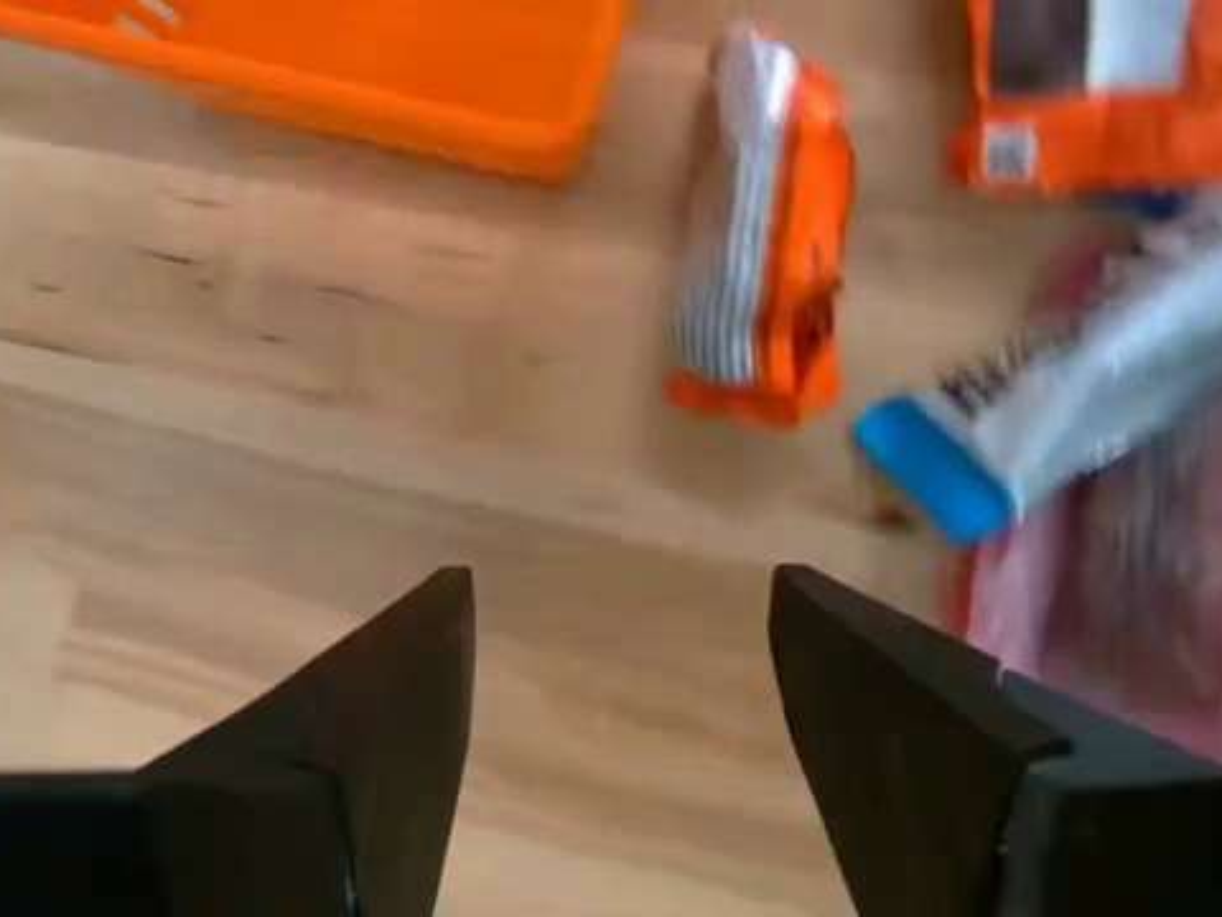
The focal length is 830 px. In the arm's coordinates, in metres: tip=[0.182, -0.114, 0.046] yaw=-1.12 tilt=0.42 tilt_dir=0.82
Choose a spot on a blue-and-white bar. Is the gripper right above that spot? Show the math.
Blue-and-white bar: pixel (1113, 370)
Spot straight below the gripper: (656, 559)
Error right in the picture ~ 0.077 m
Error up in the picture ~ 0.035 m
Picture right, in the arm's axes = (cos(yaw), sin(yaw)) = (cos(-1.12), sin(-1.12)) = (0.436, -0.900)
Picture up, in the arm's axes = (-sin(yaw), cos(yaw)) = (0.900, 0.436)
Move = error right * picture right + error up * picture up = 0.077 * (0.436, -0.900) + 0.035 * (0.900, 0.436) = (0.065, -0.054) m
Goal = tip + move = (0.182, -0.114) + (0.065, -0.054) = (0.247, -0.168) m
Distance to move = sqrt(0.065**2 + (-0.054)**2) = 0.085 m
Lined up (within 0.02 m)? 0.085 >= 0.02, so no
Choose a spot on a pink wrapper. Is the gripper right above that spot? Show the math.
Pink wrapper: pixel (1151, 546)
Spot straight below the gripper: (656, 559)
Error right in the picture ~ 0.090 m
Error up in the picture ~ 0.005 m
Picture right, in the arm's axes = (cos(yaw), sin(yaw)) = (cos(-1.12), sin(-1.12)) = (0.436, -0.900)
Picture up, in the arm's axes = (-sin(yaw), cos(yaw)) = (0.900, 0.436)
Move = error right * picture right + error up * picture up = 0.090 * (0.436, -0.900) + 0.005 * (0.900, 0.436) = (0.044, -0.079) m
Goal = tip + move = (0.182, -0.114) + (0.044, -0.079) = (0.226, -0.193) m
Distance to move = sqrt(0.044**2 + (-0.079)**2) = 0.090 m
Lined up (within 0.02 m)? 0.090 >= 0.02, so no
